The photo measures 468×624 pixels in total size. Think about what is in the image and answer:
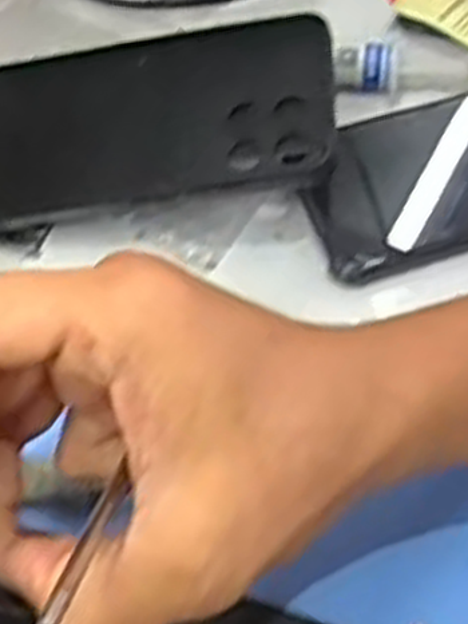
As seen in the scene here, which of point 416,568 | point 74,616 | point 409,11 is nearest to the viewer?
point 74,616

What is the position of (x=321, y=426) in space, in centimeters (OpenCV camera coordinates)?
(2.4, 3.0, 28.8)

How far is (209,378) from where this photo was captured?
273mm

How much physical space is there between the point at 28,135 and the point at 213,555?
25.7 centimetres

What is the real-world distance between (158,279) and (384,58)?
25.2 centimetres

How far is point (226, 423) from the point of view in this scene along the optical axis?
274 millimetres

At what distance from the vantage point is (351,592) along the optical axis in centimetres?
37.2

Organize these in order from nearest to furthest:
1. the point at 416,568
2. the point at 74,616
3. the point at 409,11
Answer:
the point at 74,616 → the point at 416,568 → the point at 409,11

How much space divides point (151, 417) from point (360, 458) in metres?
0.060

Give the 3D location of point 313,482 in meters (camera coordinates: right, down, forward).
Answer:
(0.021, 0.044, 0.284)

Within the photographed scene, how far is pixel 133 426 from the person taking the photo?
278 mm

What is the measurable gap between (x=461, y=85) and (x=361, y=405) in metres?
0.246

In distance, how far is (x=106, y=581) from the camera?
271mm

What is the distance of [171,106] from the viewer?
1.477 ft

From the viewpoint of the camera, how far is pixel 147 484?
274 mm

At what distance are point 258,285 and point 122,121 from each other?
9.3 cm

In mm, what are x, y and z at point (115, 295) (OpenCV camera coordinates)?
(-30, -5, 275)

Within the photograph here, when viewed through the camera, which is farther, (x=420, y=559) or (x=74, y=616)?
(x=420, y=559)

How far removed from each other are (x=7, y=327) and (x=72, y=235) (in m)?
0.188

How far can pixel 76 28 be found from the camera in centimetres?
52.8

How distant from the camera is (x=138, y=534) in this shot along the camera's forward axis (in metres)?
0.272
